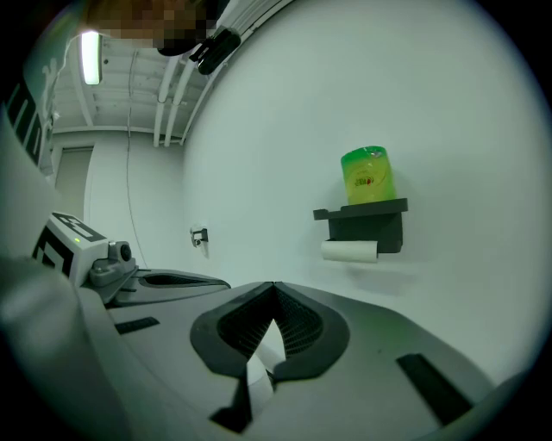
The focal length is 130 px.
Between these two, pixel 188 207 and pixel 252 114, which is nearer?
pixel 252 114

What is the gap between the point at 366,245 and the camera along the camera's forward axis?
183 mm

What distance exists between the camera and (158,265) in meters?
1.346

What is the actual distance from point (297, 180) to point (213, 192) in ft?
2.070

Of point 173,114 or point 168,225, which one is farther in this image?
point 168,225

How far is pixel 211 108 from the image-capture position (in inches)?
34.79

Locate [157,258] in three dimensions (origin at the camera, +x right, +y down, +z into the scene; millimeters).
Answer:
(-1531, 540, 1355)

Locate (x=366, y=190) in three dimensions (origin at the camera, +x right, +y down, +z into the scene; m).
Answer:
(0.148, -0.044, 0.180)

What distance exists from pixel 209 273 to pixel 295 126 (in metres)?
1.166

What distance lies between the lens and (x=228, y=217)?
2.217 feet

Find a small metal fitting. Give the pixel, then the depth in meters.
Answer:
(198,236), 0.941 meters

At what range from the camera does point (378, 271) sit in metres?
0.230

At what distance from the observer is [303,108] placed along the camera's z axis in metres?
0.328

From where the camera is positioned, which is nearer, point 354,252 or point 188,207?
point 354,252

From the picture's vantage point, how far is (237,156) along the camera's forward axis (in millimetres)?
585

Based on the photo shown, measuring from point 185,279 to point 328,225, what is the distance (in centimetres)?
31.1

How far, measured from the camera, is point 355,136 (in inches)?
9.62

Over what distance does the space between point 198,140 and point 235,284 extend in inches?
52.15
